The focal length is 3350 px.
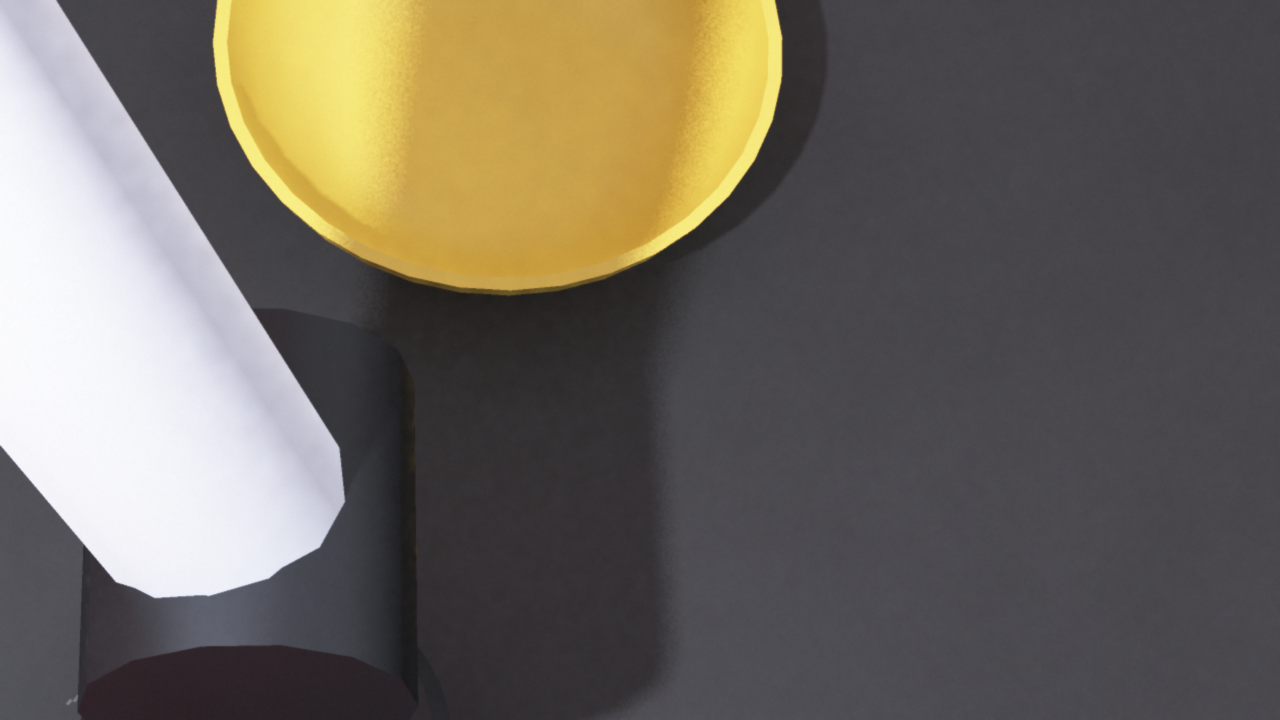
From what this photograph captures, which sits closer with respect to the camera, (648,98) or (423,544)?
(423,544)

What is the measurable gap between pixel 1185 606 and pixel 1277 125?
0.128 m

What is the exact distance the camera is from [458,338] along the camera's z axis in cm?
74.9

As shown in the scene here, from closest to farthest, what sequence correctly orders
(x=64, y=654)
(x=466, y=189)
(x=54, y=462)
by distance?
(x=54, y=462)
(x=64, y=654)
(x=466, y=189)

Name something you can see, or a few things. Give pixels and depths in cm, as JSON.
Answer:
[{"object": "bowl", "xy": [500, 126], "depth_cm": 77.1}]

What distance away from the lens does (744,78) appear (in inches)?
29.89

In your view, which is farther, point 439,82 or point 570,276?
point 439,82

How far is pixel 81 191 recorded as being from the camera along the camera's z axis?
448mm

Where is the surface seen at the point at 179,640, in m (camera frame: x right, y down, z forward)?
(-0.075, 0.045, 0.543)

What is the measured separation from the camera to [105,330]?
47.1 cm

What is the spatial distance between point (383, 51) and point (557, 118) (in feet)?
0.144

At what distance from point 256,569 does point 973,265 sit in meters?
0.270

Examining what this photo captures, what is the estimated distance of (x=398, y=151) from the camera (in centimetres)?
76.6

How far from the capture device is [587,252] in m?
0.748

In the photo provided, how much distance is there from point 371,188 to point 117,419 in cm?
27.4

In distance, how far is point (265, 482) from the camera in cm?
52.8

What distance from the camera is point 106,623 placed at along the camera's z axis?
0.554 meters

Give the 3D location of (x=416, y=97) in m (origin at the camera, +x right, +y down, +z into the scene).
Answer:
(-0.052, -0.061, 0.773)
